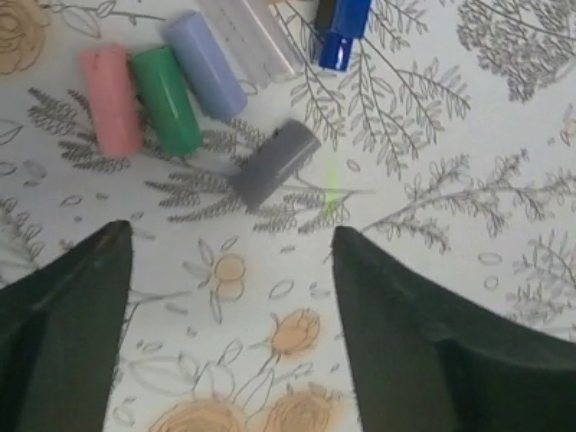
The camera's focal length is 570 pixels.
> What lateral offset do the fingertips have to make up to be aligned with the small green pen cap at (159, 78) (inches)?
0.8in left.
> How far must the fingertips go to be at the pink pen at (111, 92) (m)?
About 0.051m.
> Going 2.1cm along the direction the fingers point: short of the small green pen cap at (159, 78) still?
Yep.
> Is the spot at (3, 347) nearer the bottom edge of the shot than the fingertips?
Yep.
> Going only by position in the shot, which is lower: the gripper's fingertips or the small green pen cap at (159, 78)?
The gripper's fingertips.
